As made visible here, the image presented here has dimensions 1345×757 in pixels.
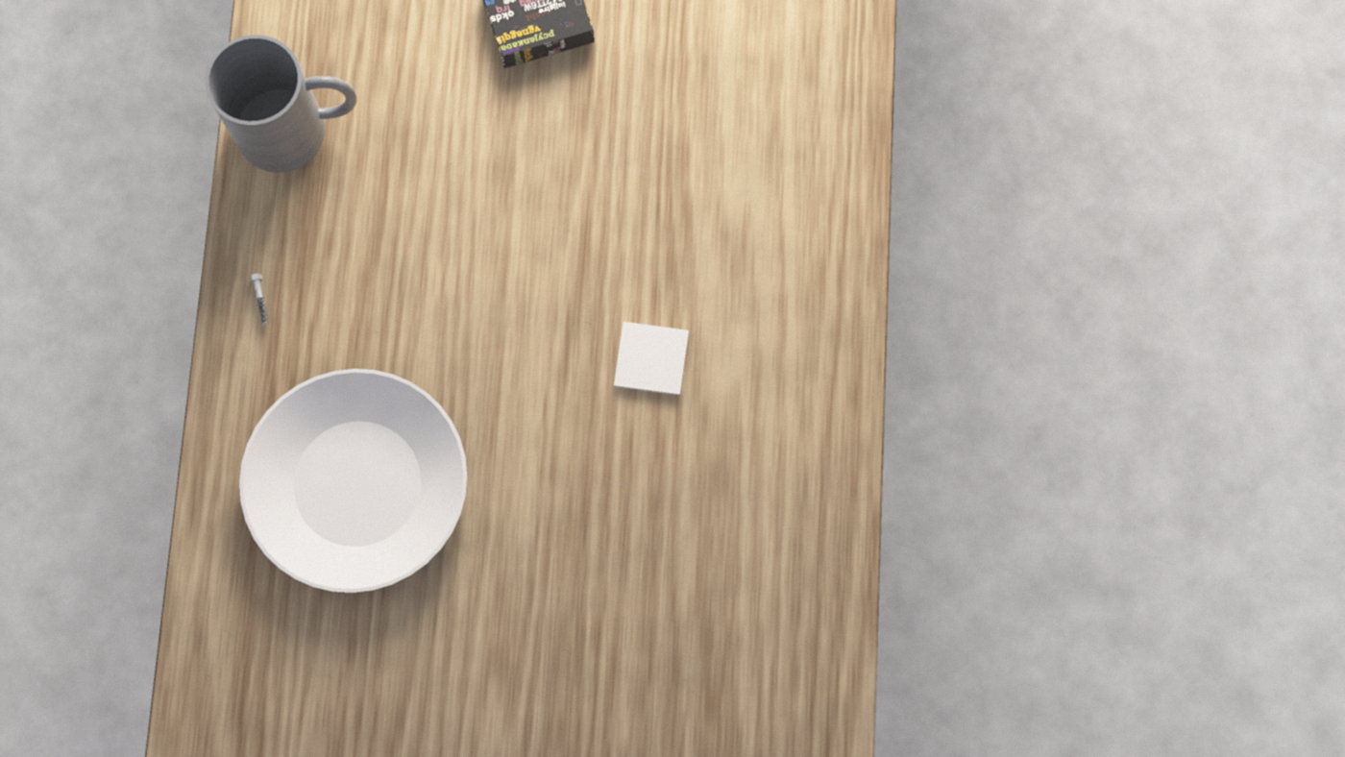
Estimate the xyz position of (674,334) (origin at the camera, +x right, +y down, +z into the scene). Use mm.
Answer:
(2, -37, 1624)

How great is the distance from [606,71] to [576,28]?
0.047 meters

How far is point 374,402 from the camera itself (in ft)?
5.258

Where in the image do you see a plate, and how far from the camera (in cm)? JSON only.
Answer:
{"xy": [353, 480], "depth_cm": 159.4}

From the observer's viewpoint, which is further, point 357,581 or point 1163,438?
point 1163,438

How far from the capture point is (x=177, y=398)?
2335 millimetres

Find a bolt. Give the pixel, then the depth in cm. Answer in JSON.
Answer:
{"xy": [259, 297], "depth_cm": 162.7}

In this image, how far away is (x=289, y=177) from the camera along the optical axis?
1.660 metres

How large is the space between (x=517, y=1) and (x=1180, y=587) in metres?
1.131

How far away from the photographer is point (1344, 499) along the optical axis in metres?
2.318

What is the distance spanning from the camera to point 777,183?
5.455 feet

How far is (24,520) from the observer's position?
2.298 metres

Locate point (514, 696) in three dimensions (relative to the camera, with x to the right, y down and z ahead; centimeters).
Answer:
(-12.9, 26.0, 155.8)

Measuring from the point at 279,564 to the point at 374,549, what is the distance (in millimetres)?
78

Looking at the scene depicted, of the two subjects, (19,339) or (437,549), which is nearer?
(437,549)

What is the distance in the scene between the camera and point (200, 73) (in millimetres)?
2433

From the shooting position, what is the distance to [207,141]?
2.412 metres

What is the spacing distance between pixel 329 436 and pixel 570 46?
40.3 cm

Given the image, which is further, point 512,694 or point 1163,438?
point 1163,438
